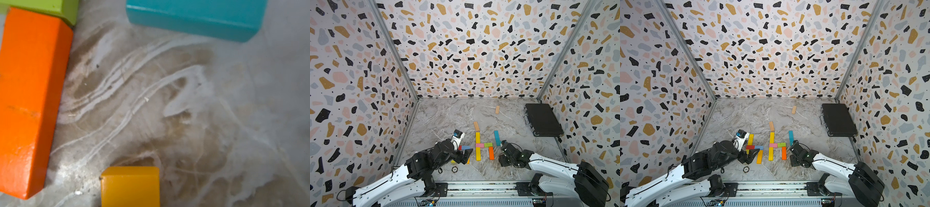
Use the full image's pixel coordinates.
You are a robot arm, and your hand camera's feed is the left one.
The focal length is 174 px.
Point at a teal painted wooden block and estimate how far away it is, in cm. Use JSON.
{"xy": [195, 5], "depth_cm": 7.6}
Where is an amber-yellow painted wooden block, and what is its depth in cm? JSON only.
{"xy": [130, 189], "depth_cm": 8.1}
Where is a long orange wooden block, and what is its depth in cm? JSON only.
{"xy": [27, 100], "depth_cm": 8.7}
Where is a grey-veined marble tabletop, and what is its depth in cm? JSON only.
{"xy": [243, 136], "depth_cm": 9.0}
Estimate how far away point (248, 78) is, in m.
0.09
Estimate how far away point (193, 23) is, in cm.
7.9
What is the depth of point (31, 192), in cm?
9.4
